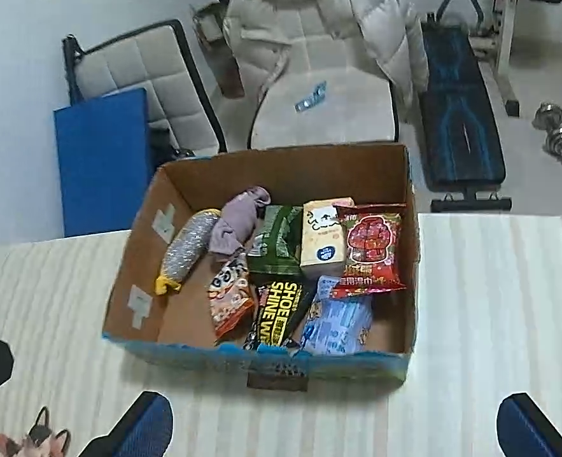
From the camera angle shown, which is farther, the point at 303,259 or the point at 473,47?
the point at 473,47

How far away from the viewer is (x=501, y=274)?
16.03 inches

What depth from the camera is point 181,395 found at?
432 millimetres

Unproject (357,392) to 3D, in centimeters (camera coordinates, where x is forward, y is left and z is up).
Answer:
(38.1, -7.8, -17.1)

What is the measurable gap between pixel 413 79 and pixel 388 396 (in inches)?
43.79

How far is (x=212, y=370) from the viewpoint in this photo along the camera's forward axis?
16.62 inches

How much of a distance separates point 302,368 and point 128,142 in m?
0.82

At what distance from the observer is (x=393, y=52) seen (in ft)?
3.40

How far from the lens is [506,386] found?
0.34 m

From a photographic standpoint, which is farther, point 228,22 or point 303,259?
point 228,22

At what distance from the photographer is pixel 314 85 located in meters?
1.15

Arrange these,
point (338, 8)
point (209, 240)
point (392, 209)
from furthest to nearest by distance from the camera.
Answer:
point (338, 8), point (209, 240), point (392, 209)

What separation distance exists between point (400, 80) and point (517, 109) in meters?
0.70

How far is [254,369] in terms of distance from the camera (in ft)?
1.27

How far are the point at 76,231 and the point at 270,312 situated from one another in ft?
2.59

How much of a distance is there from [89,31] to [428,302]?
3.986 ft

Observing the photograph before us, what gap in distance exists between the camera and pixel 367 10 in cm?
97.9

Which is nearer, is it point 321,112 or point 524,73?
point 321,112

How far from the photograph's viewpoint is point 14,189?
820mm

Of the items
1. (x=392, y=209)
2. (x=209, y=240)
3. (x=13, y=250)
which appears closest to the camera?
(x=392, y=209)

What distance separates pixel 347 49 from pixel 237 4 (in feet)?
1.21

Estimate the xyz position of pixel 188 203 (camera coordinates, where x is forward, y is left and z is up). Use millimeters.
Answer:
(562, 135, 37)

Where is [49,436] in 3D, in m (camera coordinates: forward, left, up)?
(0.442, 0.355, -0.283)
